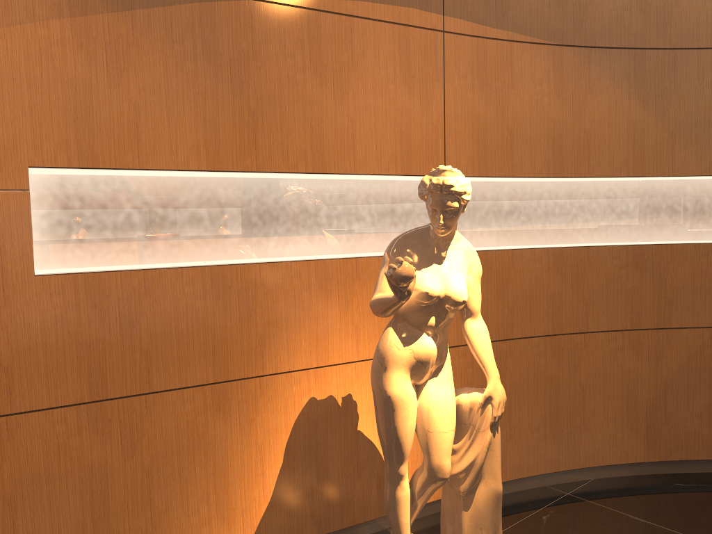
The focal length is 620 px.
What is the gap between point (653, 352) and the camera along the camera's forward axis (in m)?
3.76

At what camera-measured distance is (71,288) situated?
7.81 feet

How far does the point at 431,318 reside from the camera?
248 centimetres

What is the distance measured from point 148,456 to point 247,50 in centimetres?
178

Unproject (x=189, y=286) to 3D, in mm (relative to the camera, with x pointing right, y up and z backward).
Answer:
(-705, -84, -2610)

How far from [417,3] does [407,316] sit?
5.43 ft

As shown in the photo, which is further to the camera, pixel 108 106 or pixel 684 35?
pixel 684 35

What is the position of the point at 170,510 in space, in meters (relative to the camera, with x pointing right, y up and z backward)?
(-0.79, -1.03, -2.62)

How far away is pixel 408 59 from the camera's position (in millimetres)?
3101

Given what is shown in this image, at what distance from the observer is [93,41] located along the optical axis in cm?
237

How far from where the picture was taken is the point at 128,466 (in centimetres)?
253

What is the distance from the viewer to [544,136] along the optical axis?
3513 mm

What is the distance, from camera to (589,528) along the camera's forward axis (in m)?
3.23

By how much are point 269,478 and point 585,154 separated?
8.20 feet

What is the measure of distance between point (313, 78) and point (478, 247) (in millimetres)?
1280

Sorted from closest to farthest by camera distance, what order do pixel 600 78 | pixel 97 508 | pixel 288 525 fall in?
pixel 97 508
pixel 288 525
pixel 600 78

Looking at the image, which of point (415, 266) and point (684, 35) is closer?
point (415, 266)

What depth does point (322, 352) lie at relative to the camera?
9.68ft

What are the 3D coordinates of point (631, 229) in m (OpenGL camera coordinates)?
(1.65, 0.22, -3.69)

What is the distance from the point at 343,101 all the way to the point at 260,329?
3.74 ft

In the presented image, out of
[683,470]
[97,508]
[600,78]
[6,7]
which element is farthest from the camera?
[683,470]

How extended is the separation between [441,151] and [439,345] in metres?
1.17

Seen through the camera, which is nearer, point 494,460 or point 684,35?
point 494,460
